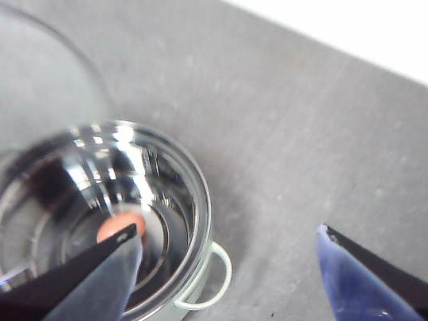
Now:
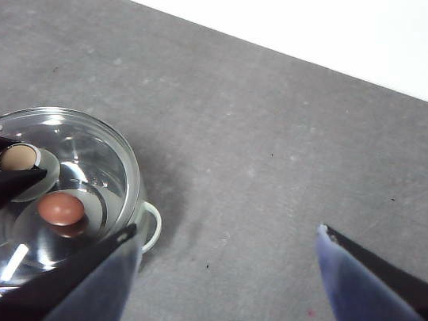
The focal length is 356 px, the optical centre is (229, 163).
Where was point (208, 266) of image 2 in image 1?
[272, 315]
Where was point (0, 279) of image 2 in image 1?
hidden
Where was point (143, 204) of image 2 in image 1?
[212, 244]
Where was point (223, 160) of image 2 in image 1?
[296, 186]
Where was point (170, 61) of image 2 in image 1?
[245, 64]
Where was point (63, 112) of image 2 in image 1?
[130, 129]
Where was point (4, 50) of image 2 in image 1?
[73, 40]
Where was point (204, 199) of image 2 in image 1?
[273, 232]
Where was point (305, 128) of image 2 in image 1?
[395, 157]
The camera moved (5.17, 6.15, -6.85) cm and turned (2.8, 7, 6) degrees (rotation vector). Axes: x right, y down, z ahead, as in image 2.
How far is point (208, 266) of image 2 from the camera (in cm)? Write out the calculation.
Same point in image 1: (272, 315)
Lens distortion: small
Without the rotation = (272, 315) rotated by (-2.8, -7, -6) degrees = (246, 331)
Parallax in y = 331 − 266 = 65 px
Pixels from centre = 331 − 163 = 168 px
Depth = (focal length × move down − pixels from centre × move ahead) ÷ parallax = (356 × 6.15 − 168 × (-6.85)) ÷ 65 = (2189.4 − (-1150.8)) ÷ 65 = 3340.2 ÷ 65 = 51.4 cm
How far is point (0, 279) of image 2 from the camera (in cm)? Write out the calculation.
Same point in image 1: hidden, so can't triangulate
Depth ≈ 37.1 cm
